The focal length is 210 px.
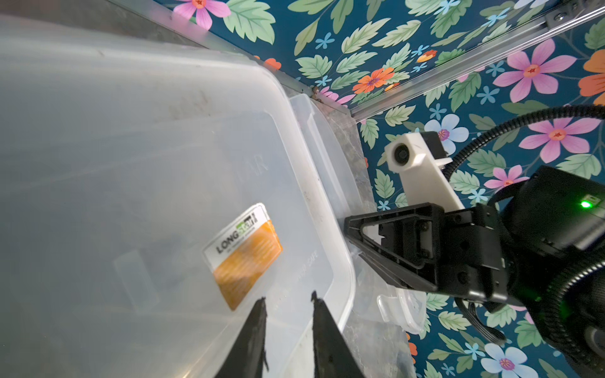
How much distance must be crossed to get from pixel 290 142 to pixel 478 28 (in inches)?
16.33

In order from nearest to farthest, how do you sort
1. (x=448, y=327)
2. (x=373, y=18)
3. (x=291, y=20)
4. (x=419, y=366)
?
(x=291, y=20) → (x=373, y=18) → (x=448, y=327) → (x=419, y=366)

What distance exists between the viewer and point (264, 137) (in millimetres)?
192

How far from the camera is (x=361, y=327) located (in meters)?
0.31

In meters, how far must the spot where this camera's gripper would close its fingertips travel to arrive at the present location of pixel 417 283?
0.12

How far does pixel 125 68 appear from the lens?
11.3 cm

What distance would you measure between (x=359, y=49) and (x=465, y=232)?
1.020 ft

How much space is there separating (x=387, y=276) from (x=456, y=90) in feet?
1.62

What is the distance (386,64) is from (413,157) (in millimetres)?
304

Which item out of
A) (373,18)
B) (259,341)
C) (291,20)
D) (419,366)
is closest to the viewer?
(259,341)

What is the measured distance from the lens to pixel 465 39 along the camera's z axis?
0.39m

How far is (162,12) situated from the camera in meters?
0.16

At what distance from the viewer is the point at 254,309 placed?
8.3cm

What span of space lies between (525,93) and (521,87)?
1.3cm

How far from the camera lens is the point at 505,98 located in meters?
0.43

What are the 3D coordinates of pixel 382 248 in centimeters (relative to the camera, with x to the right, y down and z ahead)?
(7.7, 4.7, 18.2)

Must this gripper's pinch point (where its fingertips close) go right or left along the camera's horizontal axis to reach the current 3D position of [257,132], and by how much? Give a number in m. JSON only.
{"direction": "left", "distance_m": 0.031}

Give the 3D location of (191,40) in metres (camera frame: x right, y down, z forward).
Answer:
(-0.084, -0.117, 0.175)

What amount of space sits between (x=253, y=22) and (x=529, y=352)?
2.504 ft

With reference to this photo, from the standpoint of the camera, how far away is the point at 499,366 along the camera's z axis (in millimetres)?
472

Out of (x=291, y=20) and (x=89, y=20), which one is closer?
(x=89, y=20)

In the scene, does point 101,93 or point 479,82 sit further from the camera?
point 479,82

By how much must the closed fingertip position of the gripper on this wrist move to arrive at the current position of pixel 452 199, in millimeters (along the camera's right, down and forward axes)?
(126, -44, 71)

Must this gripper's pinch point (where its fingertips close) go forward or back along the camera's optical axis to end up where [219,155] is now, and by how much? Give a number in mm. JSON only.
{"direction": "forward", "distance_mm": 34}

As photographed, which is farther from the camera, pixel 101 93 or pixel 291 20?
pixel 291 20

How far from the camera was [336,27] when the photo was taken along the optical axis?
0.28 meters

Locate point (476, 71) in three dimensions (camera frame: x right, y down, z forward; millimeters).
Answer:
(396, -240, 452)
